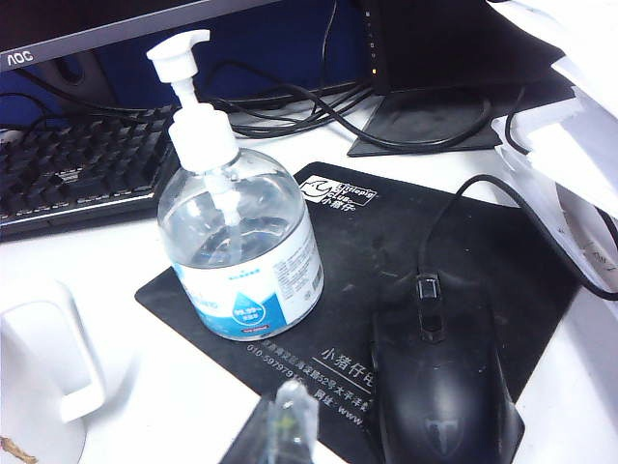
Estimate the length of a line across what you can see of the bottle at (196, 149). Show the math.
Real size ≈ 16.2 cm
Endpoints: (148, 52), (286, 329)
Size in the image = √((286 - 148)² + (329 - 52)²) = 309 px
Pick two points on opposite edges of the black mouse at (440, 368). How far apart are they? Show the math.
Real size ≈ 5.3 cm
Endpoints: (375, 368), (500, 368)
Size in the image = 500 - 375 = 125 px
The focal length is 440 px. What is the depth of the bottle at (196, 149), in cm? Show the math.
Depth = focal length × real size / size in the image = 440 × 16.2 / 309 = 23.1 cm
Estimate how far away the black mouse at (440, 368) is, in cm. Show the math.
Depth = focal length × real size / size in the image = 440 × 5.3 / 125 = 18.7 cm
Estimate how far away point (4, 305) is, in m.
0.193
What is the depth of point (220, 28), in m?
0.506
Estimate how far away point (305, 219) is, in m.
0.250
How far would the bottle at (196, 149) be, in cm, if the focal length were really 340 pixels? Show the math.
Depth = focal length × real size / size in the image = 340 × 16.2 / 309 = 17.8 cm
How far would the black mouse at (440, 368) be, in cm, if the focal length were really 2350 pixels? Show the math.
Depth = focal length × real size / size in the image = 2350 × 5.3 / 125 = 99.6 cm
